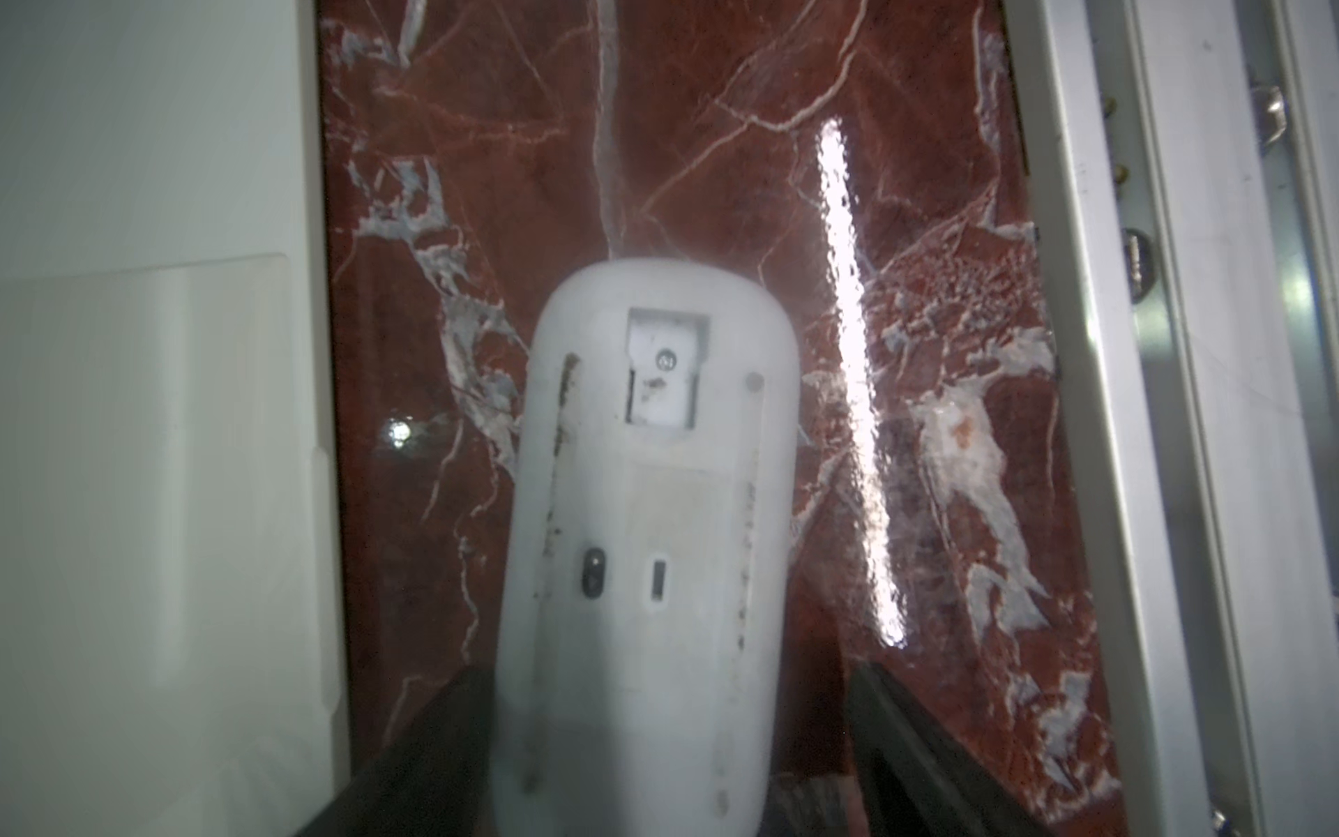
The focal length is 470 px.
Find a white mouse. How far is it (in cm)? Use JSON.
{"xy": [644, 594], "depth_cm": 8.2}
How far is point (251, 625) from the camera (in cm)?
10.4
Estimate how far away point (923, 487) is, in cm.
10.4
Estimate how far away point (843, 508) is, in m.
0.10
